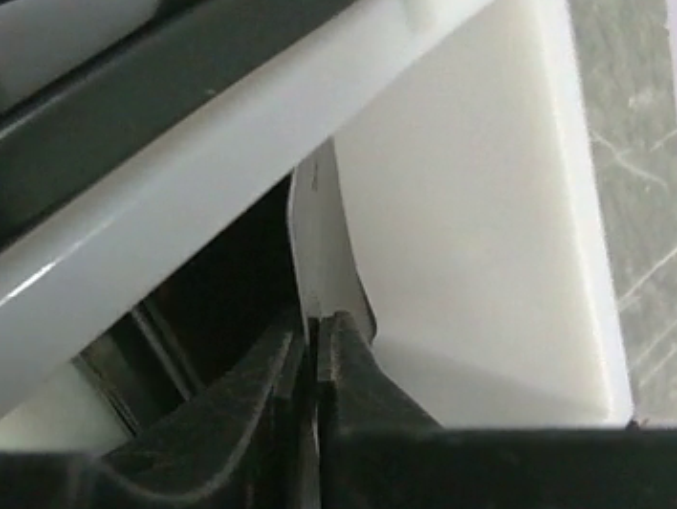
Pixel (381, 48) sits 3.6 inches from the camera.
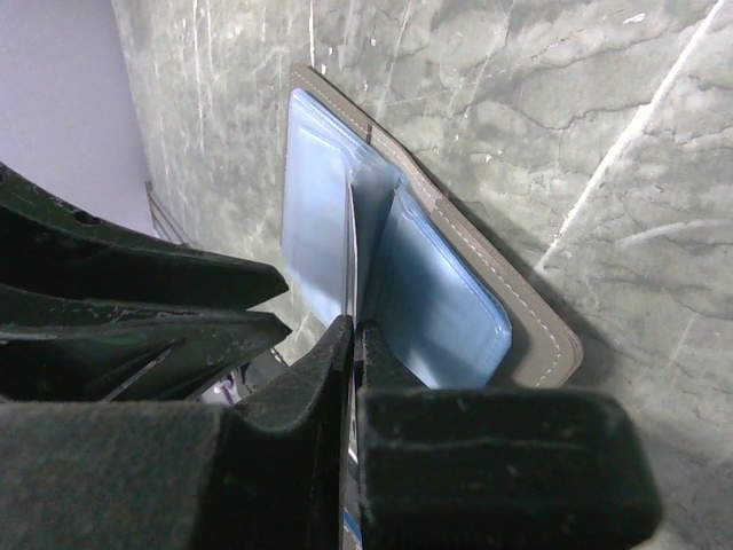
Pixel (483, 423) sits 1.3 inches from the camera.
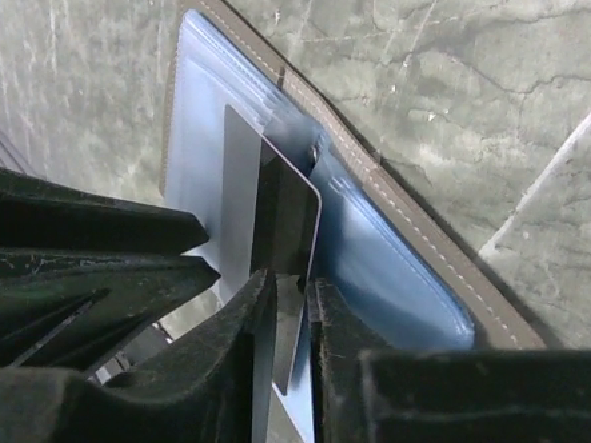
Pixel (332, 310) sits 4.3 inches from the camera.
